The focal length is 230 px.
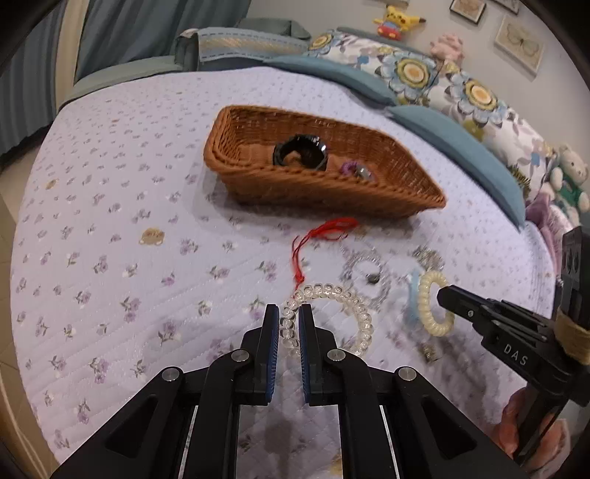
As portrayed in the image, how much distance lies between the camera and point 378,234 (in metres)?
0.260

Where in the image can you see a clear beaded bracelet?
(363, 269)

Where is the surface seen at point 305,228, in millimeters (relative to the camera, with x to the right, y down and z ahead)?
(16, -24, 231)

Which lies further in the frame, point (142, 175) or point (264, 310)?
point (142, 175)

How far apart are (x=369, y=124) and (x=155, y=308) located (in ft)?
2.264

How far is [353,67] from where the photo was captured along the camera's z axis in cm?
77.7

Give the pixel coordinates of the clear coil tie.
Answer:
(332, 295)

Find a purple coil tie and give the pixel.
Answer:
(350, 170)

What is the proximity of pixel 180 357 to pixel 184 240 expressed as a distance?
99 mm

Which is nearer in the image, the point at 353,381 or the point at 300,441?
the point at 353,381

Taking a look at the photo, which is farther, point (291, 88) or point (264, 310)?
point (291, 88)

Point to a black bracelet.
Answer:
(301, 153)

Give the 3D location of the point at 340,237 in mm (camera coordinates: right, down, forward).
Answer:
(53, -16, 238)

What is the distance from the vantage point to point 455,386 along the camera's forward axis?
5.73 inches

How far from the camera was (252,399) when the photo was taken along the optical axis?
6.3cm

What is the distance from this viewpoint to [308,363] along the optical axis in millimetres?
74

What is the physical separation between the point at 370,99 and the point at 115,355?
3.226ft

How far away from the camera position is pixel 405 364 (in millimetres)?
157

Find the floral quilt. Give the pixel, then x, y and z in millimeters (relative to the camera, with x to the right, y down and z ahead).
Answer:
(111, 221), at (-171, -29, 167)

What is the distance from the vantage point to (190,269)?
0.164m

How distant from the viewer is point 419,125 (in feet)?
1.975

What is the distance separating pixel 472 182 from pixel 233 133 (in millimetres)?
720
